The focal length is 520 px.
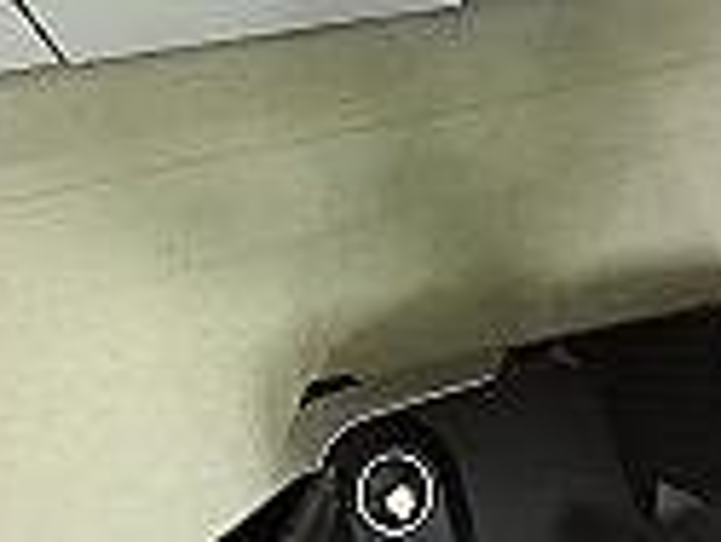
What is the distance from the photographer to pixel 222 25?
635mm

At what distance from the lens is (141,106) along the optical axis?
0.740 meters

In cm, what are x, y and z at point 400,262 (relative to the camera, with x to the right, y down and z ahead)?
(5.6, -1.2, 71.7)

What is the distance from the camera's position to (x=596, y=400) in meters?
0.398

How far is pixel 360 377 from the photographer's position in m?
0.678

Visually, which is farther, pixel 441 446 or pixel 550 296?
pixel 550 296

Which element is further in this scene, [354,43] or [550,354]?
[354,43]

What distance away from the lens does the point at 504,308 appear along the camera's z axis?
713mm

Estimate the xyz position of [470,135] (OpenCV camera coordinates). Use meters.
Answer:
(0.163, -0.202, 0.766)

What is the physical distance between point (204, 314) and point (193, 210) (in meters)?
0.140

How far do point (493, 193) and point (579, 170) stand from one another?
146 mm

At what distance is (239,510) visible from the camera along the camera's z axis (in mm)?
637

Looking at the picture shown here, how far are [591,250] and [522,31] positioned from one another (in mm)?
366

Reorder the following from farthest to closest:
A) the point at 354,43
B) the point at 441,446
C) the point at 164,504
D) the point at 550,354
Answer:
the point at 354,43 > the point at 164,504 > the point at 550,354 > the point at 441,446

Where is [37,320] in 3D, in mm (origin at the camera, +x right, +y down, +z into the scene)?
(-392, 60, 679)

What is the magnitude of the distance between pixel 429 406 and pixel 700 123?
29.02 inches

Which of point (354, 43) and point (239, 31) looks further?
point (354, 43)

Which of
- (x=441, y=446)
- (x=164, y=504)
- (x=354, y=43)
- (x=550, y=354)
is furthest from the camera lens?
(x=354, y=43)

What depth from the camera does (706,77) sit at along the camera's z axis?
32.34 inches

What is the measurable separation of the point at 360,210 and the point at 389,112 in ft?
0.516

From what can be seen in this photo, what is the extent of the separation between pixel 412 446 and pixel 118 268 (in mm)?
489

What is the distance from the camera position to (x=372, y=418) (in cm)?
37.8

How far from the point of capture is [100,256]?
2.289 feet
